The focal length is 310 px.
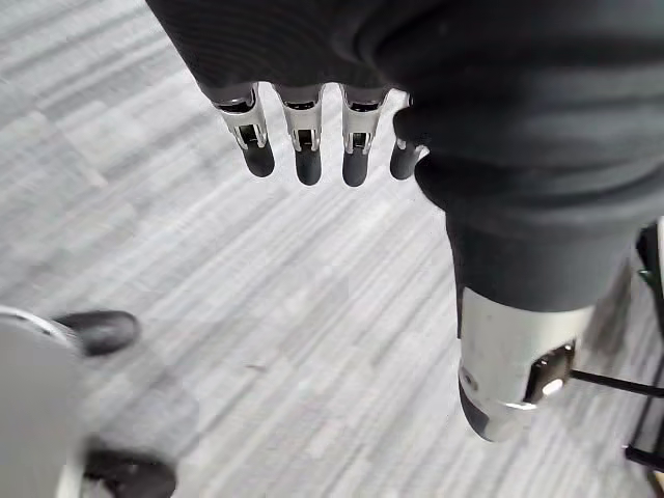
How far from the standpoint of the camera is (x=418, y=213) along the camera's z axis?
80.0cm

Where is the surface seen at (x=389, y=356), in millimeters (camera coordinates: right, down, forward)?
(114, 228, 730)

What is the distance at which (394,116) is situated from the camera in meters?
0.074

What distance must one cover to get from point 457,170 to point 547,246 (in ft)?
0.073

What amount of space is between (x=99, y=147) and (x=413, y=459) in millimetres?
902

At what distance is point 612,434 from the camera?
3.823 feet

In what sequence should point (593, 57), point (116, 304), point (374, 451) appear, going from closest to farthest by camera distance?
point (593, 57) → point (116, 304) → point (374, 451)

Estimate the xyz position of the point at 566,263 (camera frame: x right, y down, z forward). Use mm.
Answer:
(44, 1, 61)

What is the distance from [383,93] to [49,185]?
1.931 feet

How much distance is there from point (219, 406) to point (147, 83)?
0.588 metres

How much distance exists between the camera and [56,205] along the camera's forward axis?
0.483m

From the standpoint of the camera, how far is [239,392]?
571 mm

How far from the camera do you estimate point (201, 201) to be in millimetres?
576

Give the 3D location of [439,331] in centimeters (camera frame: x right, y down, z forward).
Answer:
(25.4, 18.8, 80.7)

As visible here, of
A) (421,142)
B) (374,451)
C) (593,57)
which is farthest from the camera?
(374,451)

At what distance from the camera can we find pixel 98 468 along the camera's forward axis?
464 millimetres

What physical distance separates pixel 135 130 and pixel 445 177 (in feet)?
2.116

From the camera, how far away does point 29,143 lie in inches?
18.93

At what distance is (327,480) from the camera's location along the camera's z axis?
63.9cm

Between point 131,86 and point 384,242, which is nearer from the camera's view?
point 131,86

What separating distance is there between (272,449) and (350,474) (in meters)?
0.193

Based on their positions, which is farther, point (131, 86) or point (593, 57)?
point (131, 86)

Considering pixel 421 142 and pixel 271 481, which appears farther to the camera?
pixel 271 481
